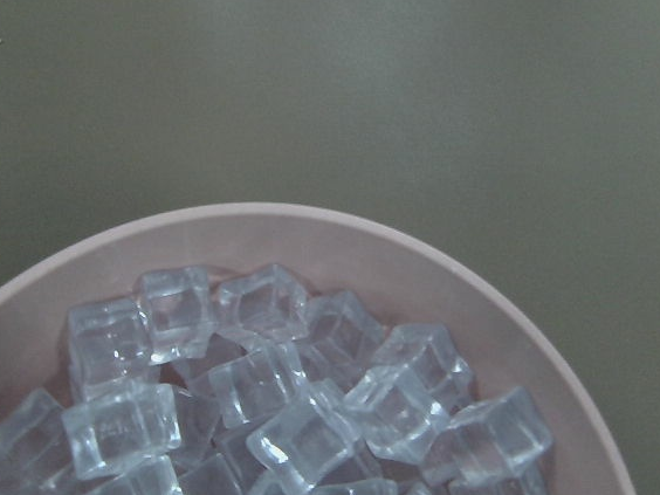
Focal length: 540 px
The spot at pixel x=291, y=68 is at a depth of 0.280 meters.
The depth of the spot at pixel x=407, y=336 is 0.183 meters.
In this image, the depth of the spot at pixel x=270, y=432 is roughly 0.163 meters.
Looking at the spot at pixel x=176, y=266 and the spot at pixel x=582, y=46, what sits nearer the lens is the spot at pixel x=176, y=266.
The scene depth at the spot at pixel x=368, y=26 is 0.294 meters.
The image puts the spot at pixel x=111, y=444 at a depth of 0.154 meters.
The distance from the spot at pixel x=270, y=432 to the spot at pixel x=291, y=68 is 0.188 meters.
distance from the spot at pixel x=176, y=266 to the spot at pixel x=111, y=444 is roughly 0.054 meters
